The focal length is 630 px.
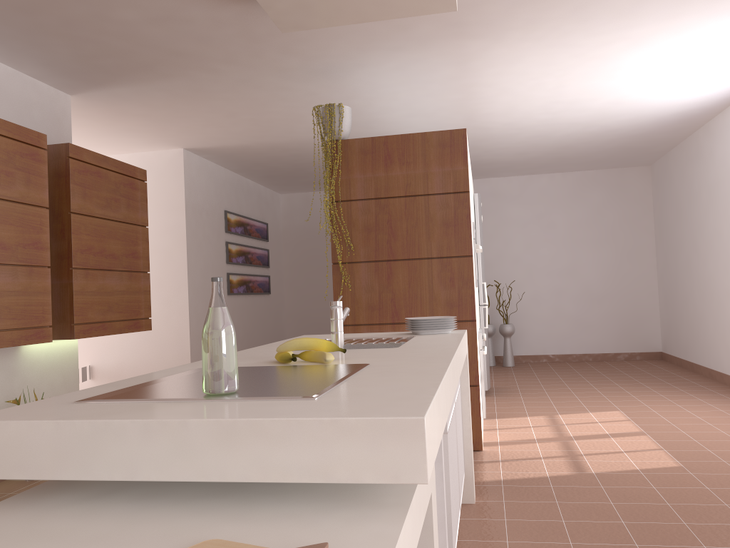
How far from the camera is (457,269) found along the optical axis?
3.93 metres

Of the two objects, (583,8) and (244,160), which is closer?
(583,8)

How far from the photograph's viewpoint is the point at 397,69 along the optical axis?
427 cm

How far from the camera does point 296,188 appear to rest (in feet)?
28.5

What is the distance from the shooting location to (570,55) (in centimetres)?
415

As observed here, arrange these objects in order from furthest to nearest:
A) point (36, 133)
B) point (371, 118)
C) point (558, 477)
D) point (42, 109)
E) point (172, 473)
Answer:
point (371, 118) → point (42, 109) → point (36, 133) → point (558, 477) → point (172, 473)

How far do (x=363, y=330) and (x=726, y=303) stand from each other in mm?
3810

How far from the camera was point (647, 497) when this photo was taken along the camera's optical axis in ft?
9.53

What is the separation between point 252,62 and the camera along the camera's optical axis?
402cm

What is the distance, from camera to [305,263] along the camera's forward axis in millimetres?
9014

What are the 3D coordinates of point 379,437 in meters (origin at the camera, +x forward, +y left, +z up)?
(0.96, -0.02, -0.25)

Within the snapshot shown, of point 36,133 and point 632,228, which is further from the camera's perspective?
point 632,228

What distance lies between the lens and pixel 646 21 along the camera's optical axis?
144 inches

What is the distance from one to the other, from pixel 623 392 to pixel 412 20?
3935 millimetres

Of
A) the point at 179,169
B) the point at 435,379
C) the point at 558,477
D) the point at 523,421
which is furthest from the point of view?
the point at 179,169

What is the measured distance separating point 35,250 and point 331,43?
6.79 ft

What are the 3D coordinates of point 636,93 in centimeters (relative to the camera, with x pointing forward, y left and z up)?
(503, -216, 144)

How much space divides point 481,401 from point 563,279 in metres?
4.43

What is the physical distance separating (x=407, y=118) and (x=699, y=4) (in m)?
2.47

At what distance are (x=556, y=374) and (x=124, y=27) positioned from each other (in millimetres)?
5618

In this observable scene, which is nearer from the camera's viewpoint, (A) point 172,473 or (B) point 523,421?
(A) point 172,473

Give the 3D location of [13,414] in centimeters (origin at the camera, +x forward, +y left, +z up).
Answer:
(114, 63, -25)

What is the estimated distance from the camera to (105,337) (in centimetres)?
627
